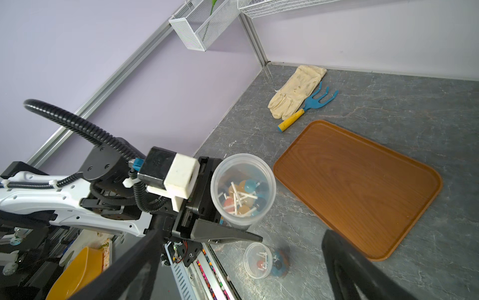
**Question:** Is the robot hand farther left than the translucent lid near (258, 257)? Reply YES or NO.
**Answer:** YES

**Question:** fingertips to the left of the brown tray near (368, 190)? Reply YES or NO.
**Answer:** YES

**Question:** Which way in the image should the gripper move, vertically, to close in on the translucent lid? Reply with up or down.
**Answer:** Down

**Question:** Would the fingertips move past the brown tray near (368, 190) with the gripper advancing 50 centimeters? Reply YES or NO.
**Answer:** YES

